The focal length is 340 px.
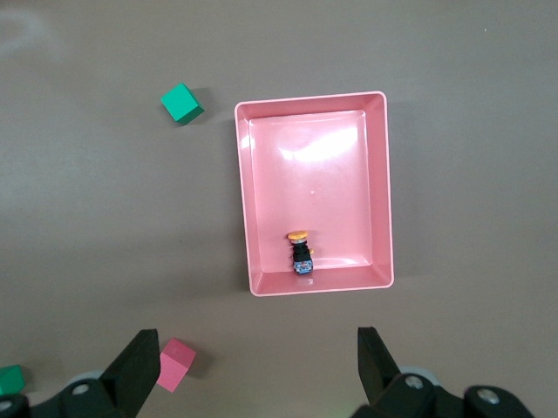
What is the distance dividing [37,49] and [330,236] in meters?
0.656

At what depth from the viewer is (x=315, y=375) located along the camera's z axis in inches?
27.24

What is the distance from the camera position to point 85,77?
0.629 metres

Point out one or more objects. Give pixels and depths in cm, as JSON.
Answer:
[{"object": "red cube", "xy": [173, 363], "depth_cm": 63.2}, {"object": "tray", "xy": [380, 186], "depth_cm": 58.4}, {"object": "green cube", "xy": [182, 104], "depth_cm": 58.5}]

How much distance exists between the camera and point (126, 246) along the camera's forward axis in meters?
0.667

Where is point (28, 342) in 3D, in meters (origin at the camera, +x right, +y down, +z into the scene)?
(-0.526, 0.276, 0.696)

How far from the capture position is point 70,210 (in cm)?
65.9

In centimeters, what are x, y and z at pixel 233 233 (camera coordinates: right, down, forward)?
(-9.3, 4.6, 66.0)

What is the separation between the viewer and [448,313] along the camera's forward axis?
26.34 inches

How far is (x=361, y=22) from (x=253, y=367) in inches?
27.59

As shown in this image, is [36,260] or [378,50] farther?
[36,260]

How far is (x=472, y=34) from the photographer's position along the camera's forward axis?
0.605 metres

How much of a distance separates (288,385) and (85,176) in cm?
58.5

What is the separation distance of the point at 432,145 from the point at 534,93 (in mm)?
205

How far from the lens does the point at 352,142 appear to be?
63.3 cm

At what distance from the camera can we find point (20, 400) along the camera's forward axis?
9.9 cm

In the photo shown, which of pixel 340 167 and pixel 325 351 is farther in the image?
pixel 325 351
